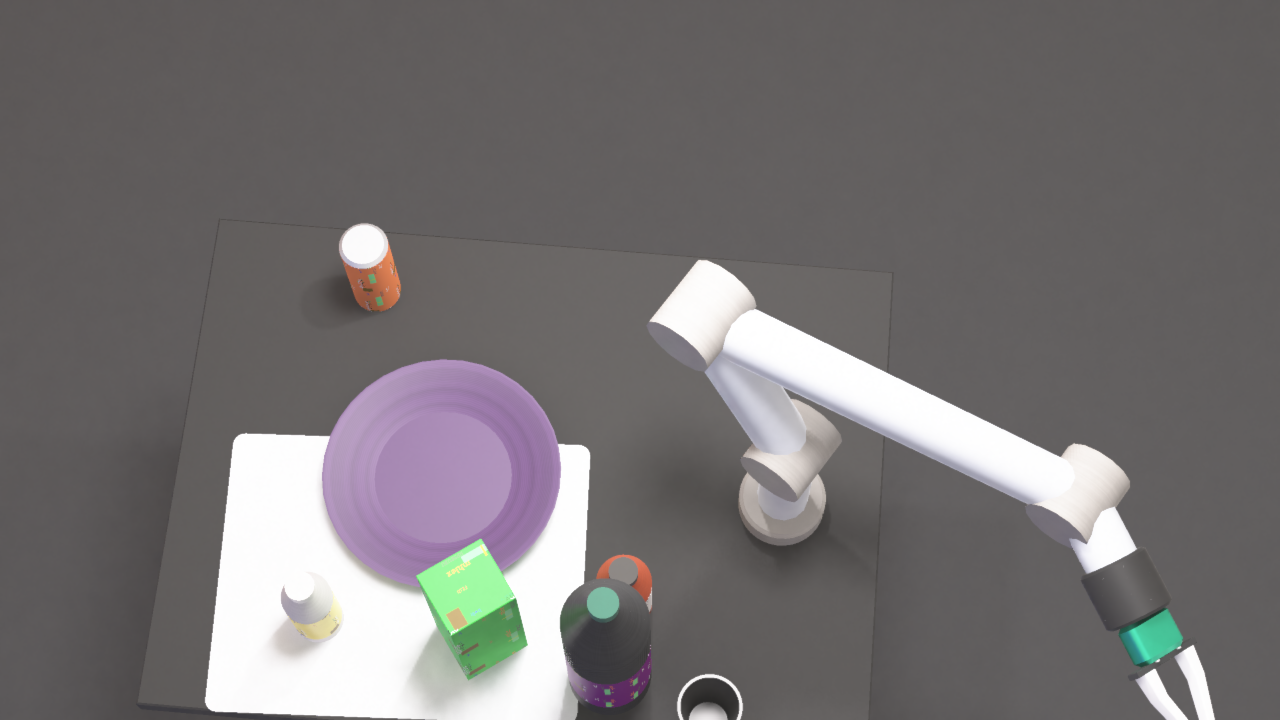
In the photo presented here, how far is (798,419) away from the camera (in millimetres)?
2149

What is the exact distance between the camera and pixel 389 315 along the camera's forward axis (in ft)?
8.058

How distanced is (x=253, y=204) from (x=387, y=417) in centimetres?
109.1

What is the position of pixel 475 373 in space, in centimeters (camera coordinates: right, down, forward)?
(-18.2, 1.5, 241.0)

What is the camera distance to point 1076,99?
3451mm

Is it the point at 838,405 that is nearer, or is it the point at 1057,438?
the point at 838,405

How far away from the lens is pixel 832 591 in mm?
2341

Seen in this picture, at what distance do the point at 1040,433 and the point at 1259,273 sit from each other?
17.19 inches

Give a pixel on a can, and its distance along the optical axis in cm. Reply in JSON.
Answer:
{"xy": [370, 267], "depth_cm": 233.6}

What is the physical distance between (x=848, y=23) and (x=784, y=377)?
62.11 inches

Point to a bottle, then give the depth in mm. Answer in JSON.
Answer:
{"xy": [607, 645], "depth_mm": 2057}

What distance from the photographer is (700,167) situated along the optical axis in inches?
134.45

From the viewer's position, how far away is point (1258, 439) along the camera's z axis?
10.671 feet

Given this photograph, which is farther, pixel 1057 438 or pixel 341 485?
pixel 1057 438

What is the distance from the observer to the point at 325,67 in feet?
11.422

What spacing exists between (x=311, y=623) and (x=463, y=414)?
0.994 feet

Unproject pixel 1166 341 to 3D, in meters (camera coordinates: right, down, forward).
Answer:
(0.799, -0.028, 3.308)

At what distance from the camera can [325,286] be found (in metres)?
2.469

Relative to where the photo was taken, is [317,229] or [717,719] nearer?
[717,719]
